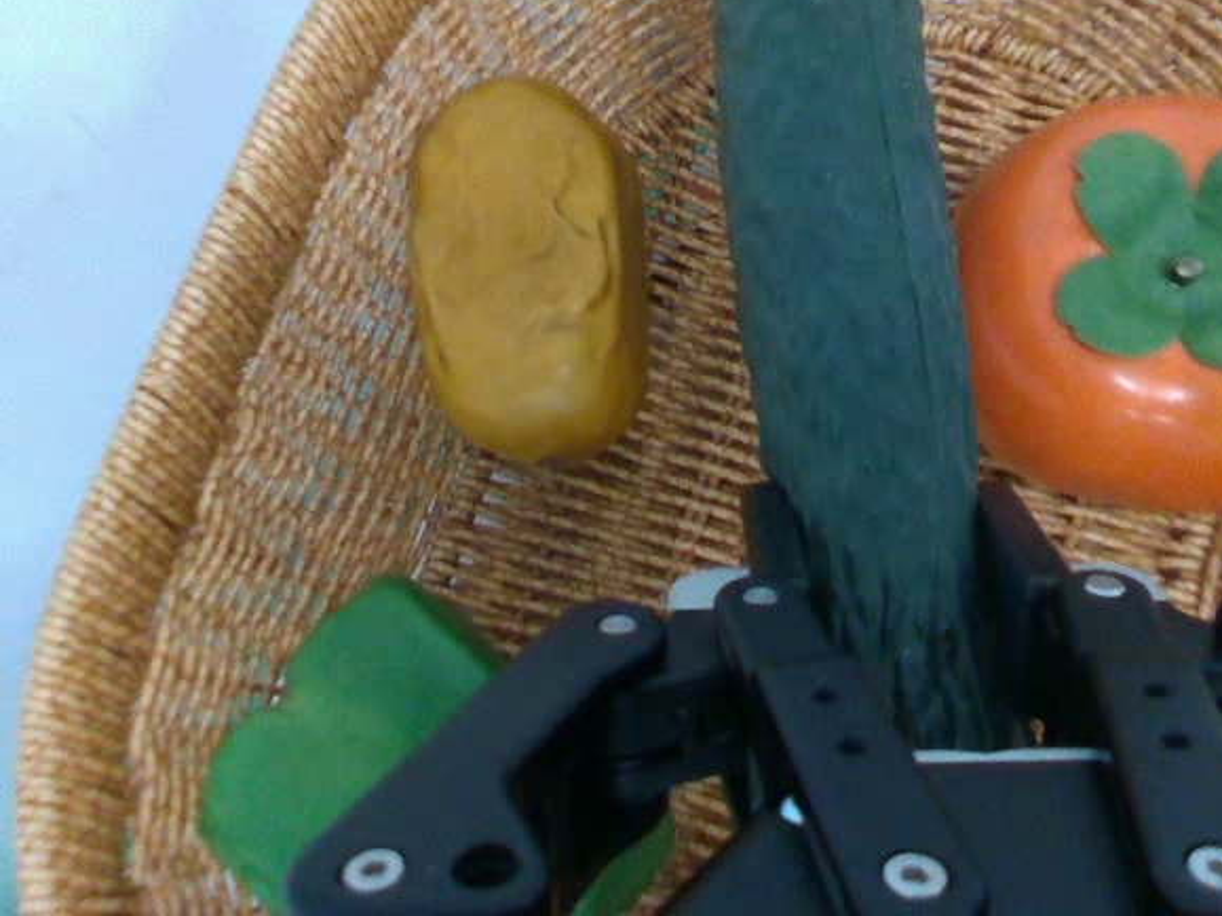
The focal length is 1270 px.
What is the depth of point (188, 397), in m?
0.263
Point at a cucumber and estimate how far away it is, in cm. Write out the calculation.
Location: (845, 260)
Opposite edges: (742, 342), (962, 311)
Apparent size = √((962 − 742)² + (342 − 311)²) = 222 px
Physical size ≈ 3.0 cm
Distance from the camera = focal length × physical size ÷ apparent size = 1270 × 3.0 ÷ 222 = 17.2 cm
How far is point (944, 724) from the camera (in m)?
0.156
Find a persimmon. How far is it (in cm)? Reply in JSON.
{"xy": [1161, 304], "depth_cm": 23.7}
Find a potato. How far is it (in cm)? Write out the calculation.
Location: (528, 260)
Opposite edges: (523, 78), (532, 462)
Apparent size = √((532 − 523)² + (462 − 78)²) = 384 px
Physical size ≈ 8.5 cm
Distance from the camera = focal length × physical size ÷ apparent size = 1270 × 8.5 ÷ 384 = 28.1 cm
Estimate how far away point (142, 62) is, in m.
0.367
